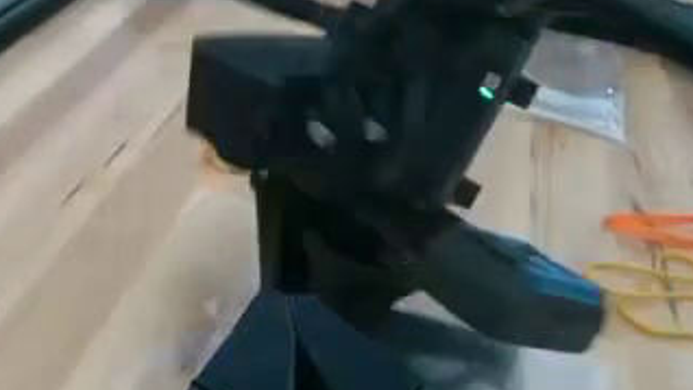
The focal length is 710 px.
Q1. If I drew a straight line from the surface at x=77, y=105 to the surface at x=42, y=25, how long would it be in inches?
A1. 4.9

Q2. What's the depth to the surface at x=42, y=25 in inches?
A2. 20.0

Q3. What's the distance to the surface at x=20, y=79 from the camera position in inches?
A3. 17.4

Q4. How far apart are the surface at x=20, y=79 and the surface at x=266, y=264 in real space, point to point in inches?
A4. 10.1

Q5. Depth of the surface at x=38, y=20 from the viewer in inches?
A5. 19.9

